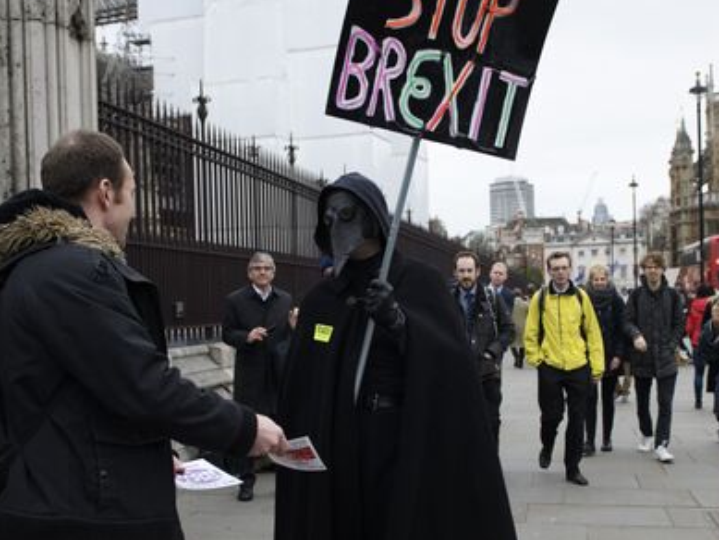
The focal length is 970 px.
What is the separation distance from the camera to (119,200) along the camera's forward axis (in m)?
2.72

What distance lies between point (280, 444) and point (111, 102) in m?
5.86

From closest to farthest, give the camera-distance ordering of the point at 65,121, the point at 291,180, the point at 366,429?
the point at 366,429, the point at 65,121, the point at 291,180

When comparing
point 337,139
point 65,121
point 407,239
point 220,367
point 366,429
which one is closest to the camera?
point 366,429

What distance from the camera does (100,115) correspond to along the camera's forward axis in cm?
771

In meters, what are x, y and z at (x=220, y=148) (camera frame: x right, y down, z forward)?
(-1.49, -1.30, 10.32)

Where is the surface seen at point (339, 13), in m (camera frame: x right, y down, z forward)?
(-0.66, -8.15, 30.84)

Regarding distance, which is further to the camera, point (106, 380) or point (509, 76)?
point (509, 76)

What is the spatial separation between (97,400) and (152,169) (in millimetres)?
6608

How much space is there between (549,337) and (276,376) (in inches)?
98.6

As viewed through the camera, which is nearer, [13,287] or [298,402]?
[13,287]

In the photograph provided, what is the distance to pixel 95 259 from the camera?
7.98 ft

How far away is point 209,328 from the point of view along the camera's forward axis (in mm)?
10080

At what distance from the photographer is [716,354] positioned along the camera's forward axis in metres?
5.22

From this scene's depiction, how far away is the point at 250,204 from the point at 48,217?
8.73 metres

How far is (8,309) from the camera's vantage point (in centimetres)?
241

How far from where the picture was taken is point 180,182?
366 inches

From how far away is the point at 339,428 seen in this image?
3.48 metres

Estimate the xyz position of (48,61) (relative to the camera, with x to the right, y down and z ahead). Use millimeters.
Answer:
(-2132, -1429, 6525)

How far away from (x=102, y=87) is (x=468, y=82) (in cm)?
495

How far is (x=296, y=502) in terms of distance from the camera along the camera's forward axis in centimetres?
353

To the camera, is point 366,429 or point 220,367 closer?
point 366,429

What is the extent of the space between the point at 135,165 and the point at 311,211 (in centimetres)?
526
